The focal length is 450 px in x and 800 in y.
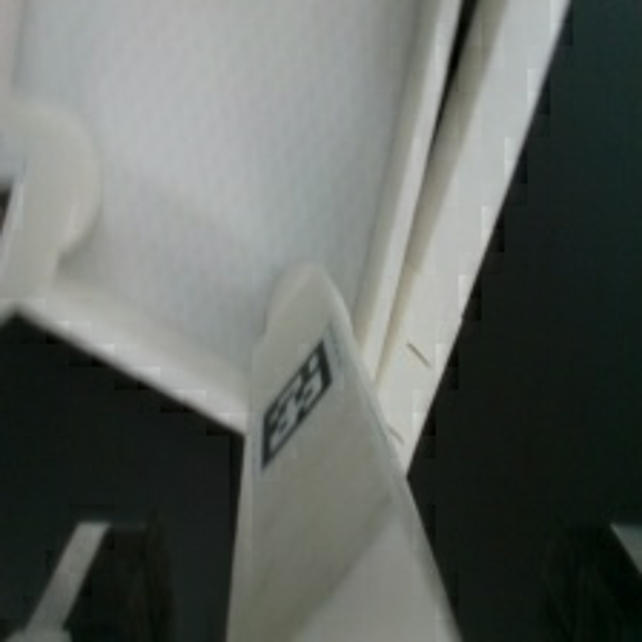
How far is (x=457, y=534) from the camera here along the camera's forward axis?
0.22 meters

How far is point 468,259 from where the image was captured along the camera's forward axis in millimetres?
175

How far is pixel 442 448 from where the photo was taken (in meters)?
0.21

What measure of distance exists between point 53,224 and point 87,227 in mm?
24

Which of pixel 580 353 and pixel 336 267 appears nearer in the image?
pixel 336 267

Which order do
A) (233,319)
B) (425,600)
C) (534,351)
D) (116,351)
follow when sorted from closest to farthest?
1. (425,600)
2. (116,351)
3. (233,319)
4. (534,351)

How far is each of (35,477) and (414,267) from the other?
164 millimetres

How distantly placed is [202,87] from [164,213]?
1.26 inches

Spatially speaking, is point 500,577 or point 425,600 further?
point 500,577

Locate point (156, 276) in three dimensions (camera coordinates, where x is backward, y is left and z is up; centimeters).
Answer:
(-18.5, 6.9, 0.9)

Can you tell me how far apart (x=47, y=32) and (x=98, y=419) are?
8.7cm

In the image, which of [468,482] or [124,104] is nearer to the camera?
[124,104]

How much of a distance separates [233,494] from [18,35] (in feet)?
0.43

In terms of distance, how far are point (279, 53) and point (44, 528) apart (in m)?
0.15

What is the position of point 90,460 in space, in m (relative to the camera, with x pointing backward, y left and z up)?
(-0.192, 0.100, -0.034)

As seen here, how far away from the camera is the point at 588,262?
214 mm

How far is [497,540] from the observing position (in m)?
0.23

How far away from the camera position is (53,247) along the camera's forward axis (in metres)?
0.15

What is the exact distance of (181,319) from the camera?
0.617ft

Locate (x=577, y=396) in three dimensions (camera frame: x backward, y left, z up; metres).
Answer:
(-0.222, -0.123, -0.022)

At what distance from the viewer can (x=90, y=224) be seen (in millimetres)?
176

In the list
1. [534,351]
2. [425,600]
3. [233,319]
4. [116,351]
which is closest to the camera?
[425,600]

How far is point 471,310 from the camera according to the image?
0.682 ft
